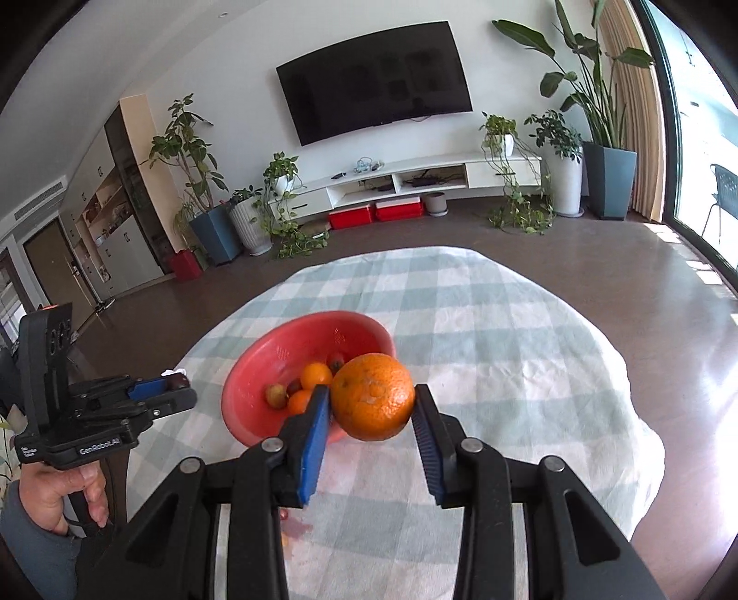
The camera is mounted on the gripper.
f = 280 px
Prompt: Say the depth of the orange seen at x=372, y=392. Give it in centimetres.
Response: Around 10.6 centimetres.

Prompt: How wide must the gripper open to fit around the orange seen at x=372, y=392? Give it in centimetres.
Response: Around 3.4 centimetres.

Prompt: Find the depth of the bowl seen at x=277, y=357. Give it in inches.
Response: Around 14.0 inches.

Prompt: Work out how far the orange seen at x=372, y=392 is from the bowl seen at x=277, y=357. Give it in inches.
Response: Around 11.0 inches.

